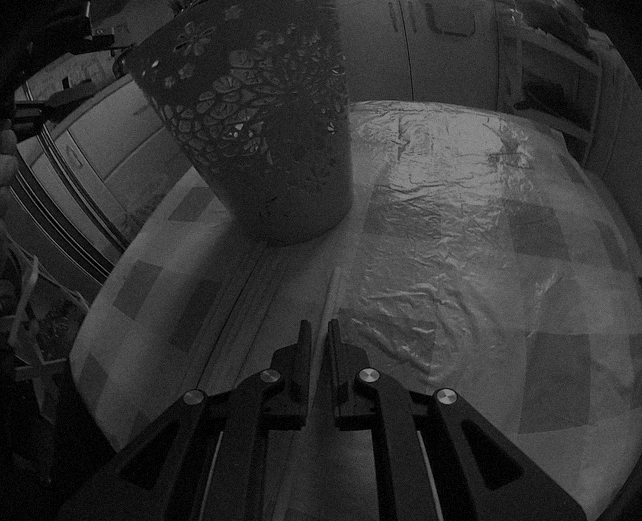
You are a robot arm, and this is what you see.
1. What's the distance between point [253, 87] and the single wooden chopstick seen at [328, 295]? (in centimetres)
10.9 centimeters.
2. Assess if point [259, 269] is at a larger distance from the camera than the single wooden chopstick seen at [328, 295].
Yes.
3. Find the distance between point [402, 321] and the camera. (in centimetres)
11.7 centimeters.
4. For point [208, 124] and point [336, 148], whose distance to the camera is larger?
Point [336, 148].
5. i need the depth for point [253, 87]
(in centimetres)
7.9 centimeters.
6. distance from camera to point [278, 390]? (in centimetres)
7.5 centimeters.
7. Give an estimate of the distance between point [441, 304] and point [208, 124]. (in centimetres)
14.1 centimeters.
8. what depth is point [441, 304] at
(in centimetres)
11.7 centimeters.
